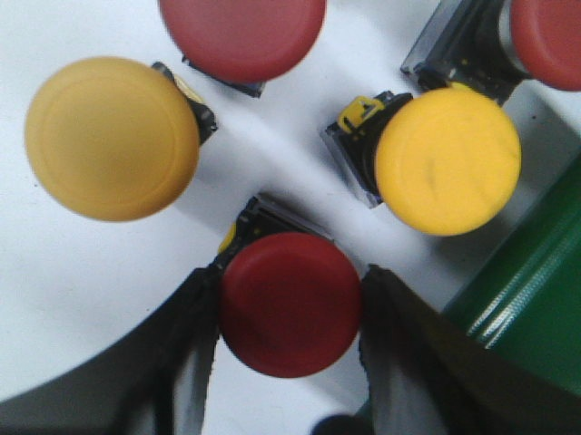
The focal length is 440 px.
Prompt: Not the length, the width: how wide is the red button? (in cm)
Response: Probably around 3.8 centimeters.

